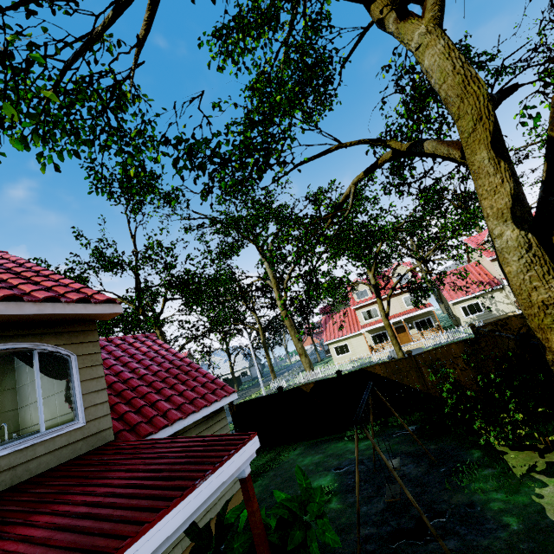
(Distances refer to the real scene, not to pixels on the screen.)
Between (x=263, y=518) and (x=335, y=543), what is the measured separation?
4.02ft

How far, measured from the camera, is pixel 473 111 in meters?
2.74

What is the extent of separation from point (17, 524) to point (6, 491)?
153cm

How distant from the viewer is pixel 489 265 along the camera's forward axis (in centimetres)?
3030

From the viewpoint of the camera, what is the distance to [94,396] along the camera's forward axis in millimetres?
5465

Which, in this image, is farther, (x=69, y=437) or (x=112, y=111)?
(x=112, y=111)

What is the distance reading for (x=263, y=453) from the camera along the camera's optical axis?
12.9m

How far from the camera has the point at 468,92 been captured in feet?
9.11

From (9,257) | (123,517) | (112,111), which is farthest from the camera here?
(112,111)

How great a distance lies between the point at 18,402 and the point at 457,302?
35.8 meters

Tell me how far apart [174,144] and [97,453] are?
5.53 m

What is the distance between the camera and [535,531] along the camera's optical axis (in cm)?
476

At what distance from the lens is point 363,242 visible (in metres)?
16.1

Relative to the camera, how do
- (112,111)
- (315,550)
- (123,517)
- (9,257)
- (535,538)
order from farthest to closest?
1. (112,111)
2. (9,257)
3. (535,538)
4. (315,550)
5. (123,517)

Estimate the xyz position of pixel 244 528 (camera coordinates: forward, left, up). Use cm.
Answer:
(766, 90, -696)

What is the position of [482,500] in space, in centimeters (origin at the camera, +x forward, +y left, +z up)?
(578, -429, -467)

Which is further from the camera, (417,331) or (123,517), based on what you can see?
(417,331)

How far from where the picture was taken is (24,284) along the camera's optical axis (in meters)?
5.28

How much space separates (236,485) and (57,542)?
326 inches

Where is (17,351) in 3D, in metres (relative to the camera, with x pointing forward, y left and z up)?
(4.71, 4.41, -1.26)

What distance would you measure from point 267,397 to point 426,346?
70.2ft

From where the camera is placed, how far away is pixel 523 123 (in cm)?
793
